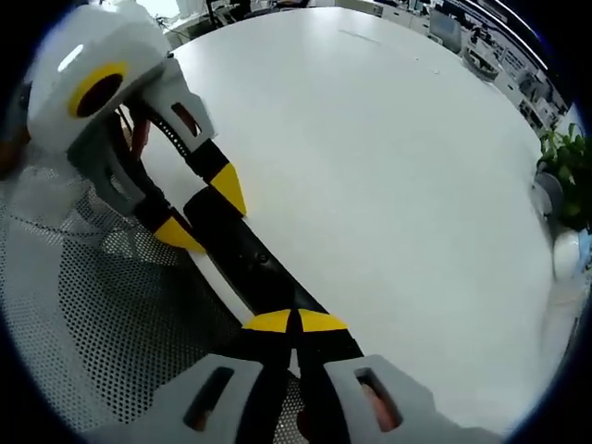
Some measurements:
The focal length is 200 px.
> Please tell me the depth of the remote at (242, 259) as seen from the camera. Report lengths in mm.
Around 149 mm.
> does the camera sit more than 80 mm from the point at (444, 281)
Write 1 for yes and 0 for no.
1
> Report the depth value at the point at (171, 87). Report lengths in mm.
Around 78 mm.
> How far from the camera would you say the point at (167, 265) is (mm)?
Around 152 mm.
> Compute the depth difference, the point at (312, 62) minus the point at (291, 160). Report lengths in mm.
Around 72 mm.
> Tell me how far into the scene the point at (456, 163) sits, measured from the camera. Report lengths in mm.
Around 179 mm.
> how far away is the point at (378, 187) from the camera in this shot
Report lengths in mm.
Around 172 mm.
